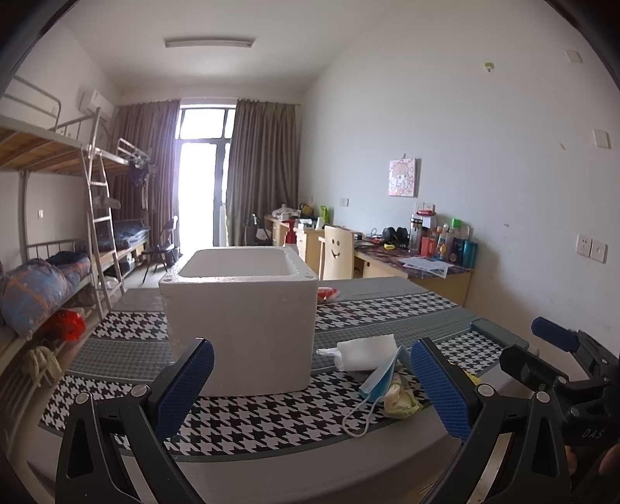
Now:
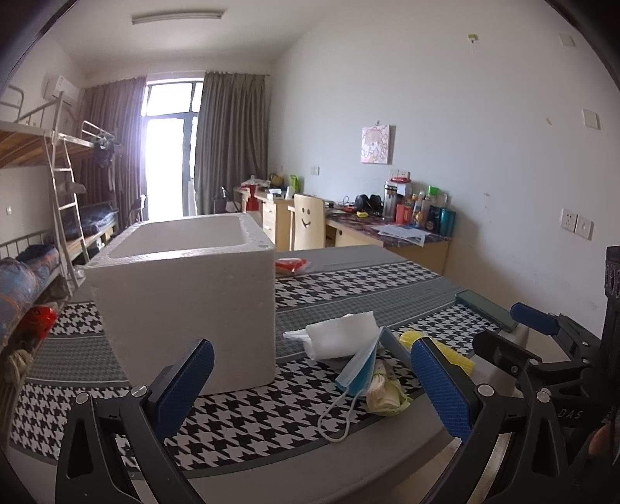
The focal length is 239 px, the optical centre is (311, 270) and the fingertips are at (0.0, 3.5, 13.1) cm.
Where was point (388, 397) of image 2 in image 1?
[402, 402]
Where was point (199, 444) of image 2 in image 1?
[241, 434]
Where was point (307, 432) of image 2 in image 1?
[333, 428]
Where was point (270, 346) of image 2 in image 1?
[308, 356]
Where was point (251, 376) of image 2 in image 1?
[288, 383]
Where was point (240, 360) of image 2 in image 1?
[282, 367]
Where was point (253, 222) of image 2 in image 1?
[296, 255]
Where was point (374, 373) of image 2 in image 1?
[391, 383]
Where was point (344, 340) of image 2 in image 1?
[368, 356]
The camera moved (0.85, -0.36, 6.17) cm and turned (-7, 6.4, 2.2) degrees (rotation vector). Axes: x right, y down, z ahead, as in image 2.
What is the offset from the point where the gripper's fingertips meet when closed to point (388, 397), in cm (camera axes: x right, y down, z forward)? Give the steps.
Same point in image 1: (402, 402)
Lens distortion: too large to triangulate
Depth by eye ≈ 19.9 cm
Right of the camera ≈ 7.4 cm
Down from the camera ≈ 12.3 cm
Offset = (right, down, depth) − fingertips = (7.4, 12.3, 19.9) − (0.0, 3.5, 13.1) = (7.4, 8.8, 6.8) cm
If I closed now, would that point be between the fingertips? no
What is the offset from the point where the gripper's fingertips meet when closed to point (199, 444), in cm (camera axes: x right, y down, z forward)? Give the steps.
Same point in image 1: (241, 434)
Lens distortion: too large to triangulate
Depth by eye ≈ 16.0 cm
Right of the camera ≈ -10.4 cm
Down from the camera ≈ 16.3 cm
Offset = (right, down, depth) − fingertips = (-10.4, 16.3, 16.0) − (0.0, 3.5, 13.1) = (-10.4, 12.8, 2.9) cm
If I closed now, would that point be between the fingertips? no
